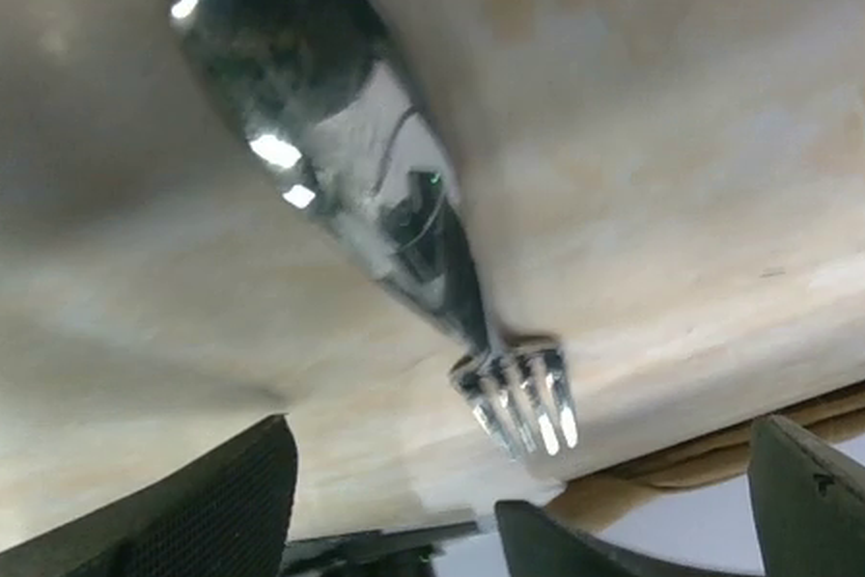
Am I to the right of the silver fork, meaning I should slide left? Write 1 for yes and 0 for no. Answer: 1
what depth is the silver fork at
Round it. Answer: 6 cm
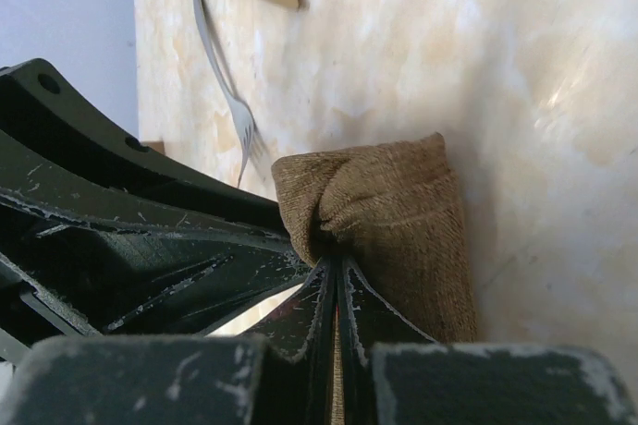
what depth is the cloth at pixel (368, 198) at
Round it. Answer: 11 cm
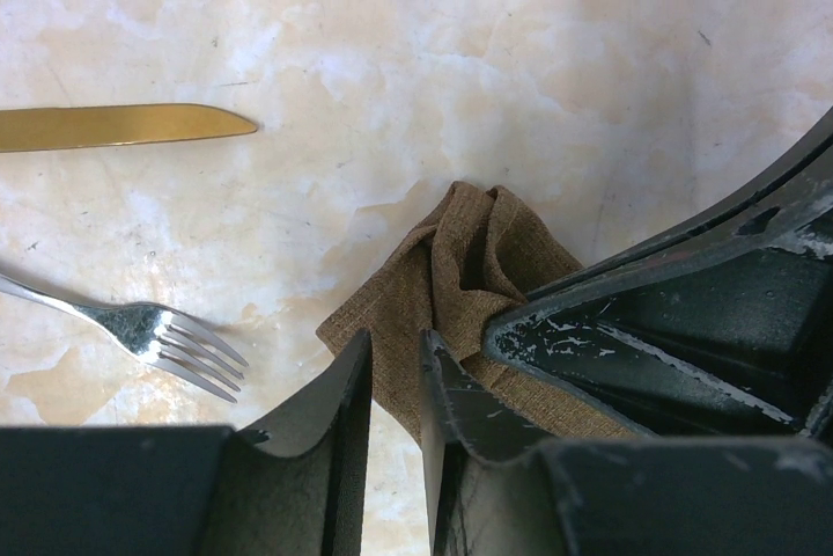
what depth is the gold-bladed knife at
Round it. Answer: 18 cm
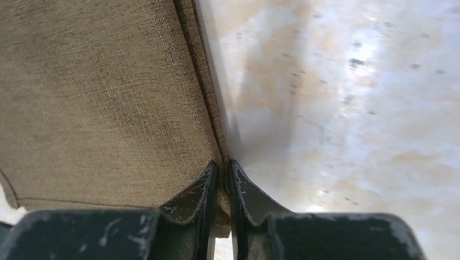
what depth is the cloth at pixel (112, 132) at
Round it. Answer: 16 cm
